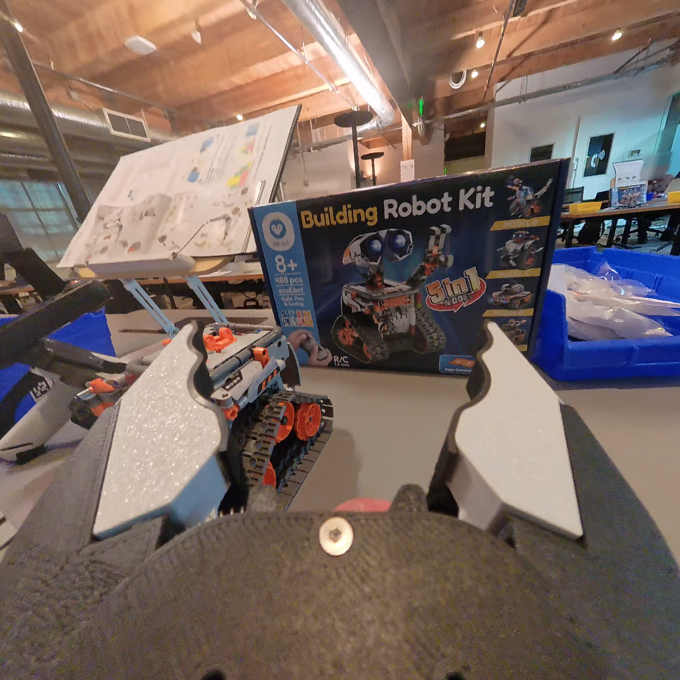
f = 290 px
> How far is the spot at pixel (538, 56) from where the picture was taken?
Maybe 495 centimeters.
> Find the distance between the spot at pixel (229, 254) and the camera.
38 centimeters, roughly.
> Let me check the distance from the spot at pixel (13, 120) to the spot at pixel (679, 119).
Around 966 centimeters.
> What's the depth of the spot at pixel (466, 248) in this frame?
Estimated at 29 centimeters.
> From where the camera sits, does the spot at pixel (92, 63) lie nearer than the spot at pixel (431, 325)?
No
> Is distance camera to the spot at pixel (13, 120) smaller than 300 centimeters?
No
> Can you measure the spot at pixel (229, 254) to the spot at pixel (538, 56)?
About 754 centimeters.
